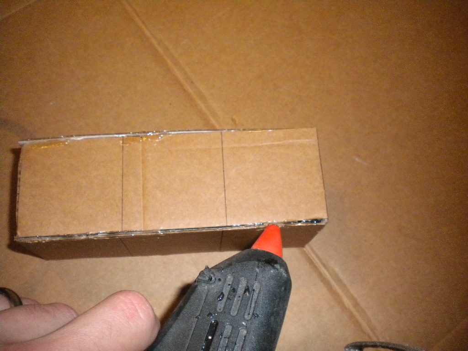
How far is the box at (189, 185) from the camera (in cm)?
27.6
